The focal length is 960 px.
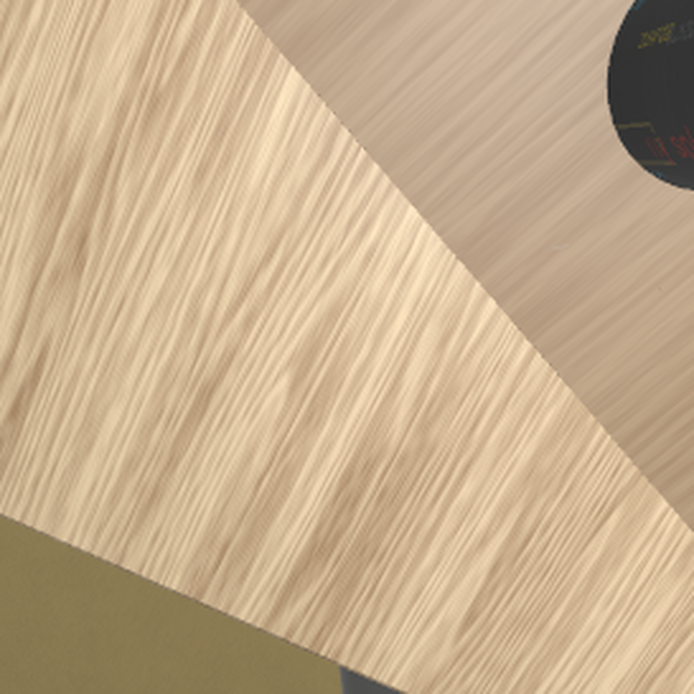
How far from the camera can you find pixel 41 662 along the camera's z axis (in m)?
1.078

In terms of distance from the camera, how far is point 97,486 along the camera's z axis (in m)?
0.313

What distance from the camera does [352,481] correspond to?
31.9 centimetres

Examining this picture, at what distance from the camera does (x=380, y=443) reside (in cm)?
31.7

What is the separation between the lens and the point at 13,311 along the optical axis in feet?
0.986

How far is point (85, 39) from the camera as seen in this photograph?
11.34 inches
